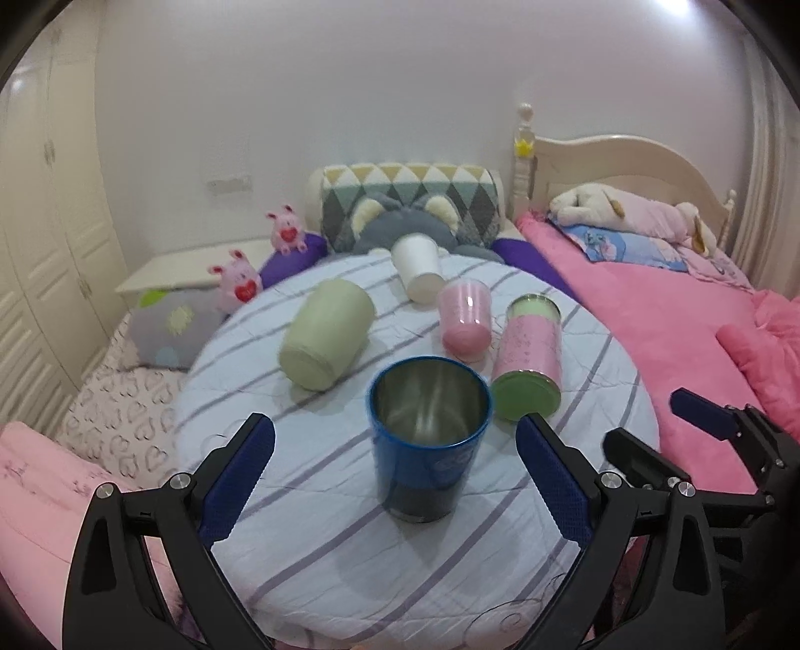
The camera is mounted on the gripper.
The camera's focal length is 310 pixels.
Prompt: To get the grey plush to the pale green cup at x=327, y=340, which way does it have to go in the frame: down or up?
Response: down

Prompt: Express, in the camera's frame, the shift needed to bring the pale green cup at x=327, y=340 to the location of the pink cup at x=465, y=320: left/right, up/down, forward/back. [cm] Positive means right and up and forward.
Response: (+13.1, +1.8, +2.9)

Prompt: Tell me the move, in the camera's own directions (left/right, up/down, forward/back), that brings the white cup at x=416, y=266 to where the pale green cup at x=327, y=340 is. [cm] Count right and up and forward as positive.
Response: (-9.0, -9.1, -12.3)

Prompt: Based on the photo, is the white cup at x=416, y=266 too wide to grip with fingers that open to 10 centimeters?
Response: no

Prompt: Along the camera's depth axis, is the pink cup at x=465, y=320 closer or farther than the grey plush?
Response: closer

